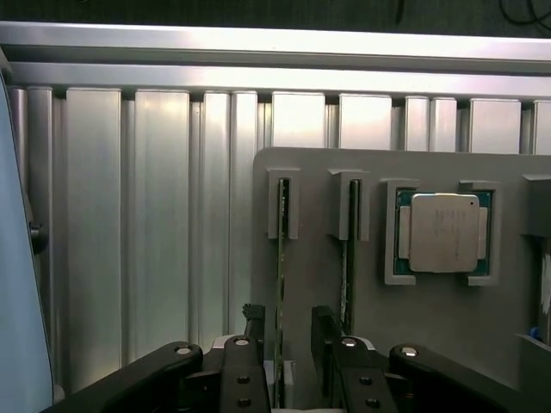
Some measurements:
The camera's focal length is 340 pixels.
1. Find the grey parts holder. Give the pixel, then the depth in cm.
[413, 318], 20 centimetres
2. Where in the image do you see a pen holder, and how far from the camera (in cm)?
I don't see a pen holder.
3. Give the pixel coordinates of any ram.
[281, 258]
